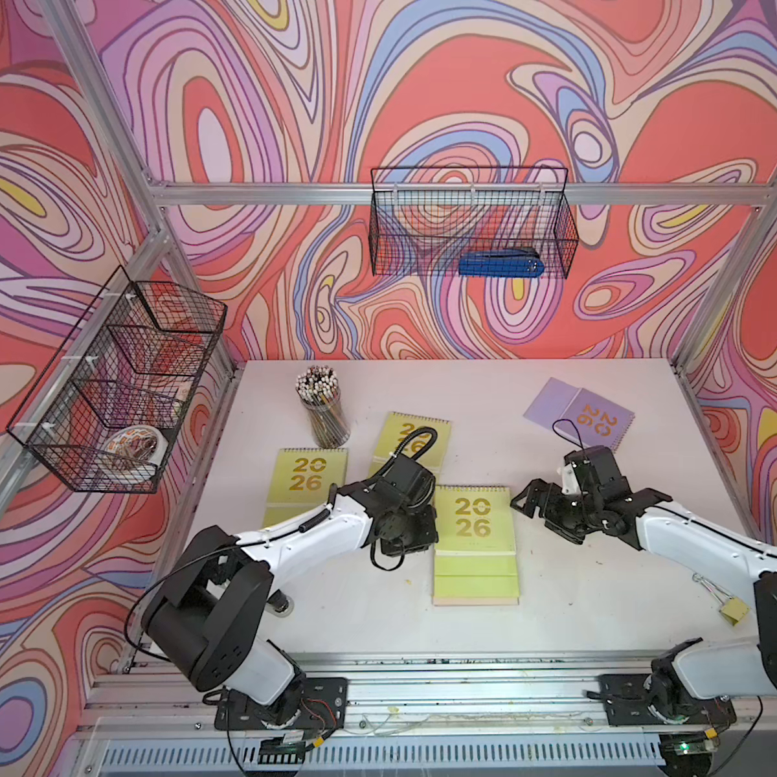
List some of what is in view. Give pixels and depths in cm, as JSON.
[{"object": "peach 2026 calendar", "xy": [439, 601], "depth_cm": 84.9}, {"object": "beige and black stapler", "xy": [276, 603], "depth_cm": 81.4}, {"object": "clear cup of coloured pencils", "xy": [318, 387], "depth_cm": 92.7}]
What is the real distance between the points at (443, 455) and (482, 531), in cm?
20.9
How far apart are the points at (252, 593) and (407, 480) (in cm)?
30.0
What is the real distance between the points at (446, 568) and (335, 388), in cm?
40.9
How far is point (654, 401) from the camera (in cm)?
114.4
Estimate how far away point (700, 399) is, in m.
1.210
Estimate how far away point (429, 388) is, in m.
1.253
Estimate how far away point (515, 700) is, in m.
0.765
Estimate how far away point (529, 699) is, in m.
0.762
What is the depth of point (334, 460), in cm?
103.3
